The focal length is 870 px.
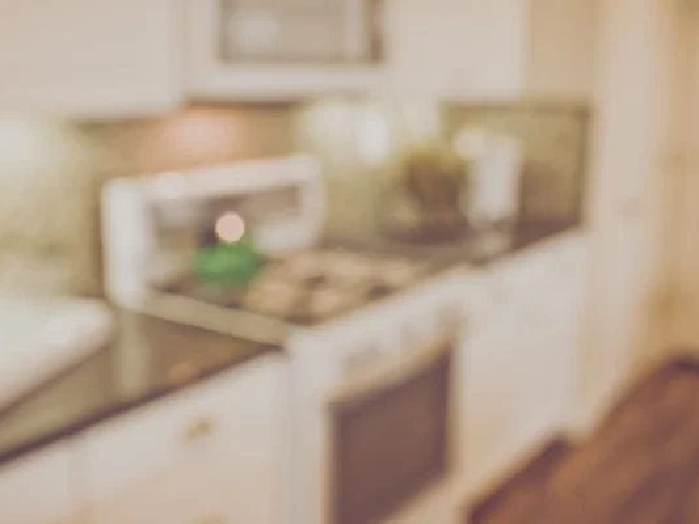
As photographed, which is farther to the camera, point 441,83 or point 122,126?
point 441,83

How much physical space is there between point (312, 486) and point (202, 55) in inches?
40.1

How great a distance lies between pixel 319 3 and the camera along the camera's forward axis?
227 centimetres

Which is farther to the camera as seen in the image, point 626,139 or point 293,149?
point 626,139

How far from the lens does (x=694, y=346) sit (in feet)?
14.0

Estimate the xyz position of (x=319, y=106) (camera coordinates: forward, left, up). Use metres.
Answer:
(2.84, 0.10, 0.51)

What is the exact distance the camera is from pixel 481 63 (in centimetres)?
289

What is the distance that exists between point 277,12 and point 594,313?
1872mm

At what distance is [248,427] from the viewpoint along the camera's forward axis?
1.82m

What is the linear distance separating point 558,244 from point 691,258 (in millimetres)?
1430

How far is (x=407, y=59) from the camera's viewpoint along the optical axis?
254cm

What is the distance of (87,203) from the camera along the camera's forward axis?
84.5 inches

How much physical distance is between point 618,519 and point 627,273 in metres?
1.20

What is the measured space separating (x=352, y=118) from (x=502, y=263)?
736 mm

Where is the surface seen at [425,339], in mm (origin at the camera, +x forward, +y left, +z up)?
(2317, -203, -208)

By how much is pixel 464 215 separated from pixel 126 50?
168 centimetres

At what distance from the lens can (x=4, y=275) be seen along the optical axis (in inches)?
78.7

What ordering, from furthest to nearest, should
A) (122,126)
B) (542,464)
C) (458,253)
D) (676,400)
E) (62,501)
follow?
1. (676,400)
2. (542,464)
3. (458,253)
4. (122,126)
5. (62,501)

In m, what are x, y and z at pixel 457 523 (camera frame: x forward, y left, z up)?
(2.63, -0.32, -0.79)

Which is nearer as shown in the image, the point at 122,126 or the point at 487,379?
the point at 122,126

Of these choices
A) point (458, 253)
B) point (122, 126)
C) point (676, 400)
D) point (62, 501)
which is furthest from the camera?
point (676, 400)

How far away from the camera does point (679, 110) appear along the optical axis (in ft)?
13.2

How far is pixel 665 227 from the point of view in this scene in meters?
4.12
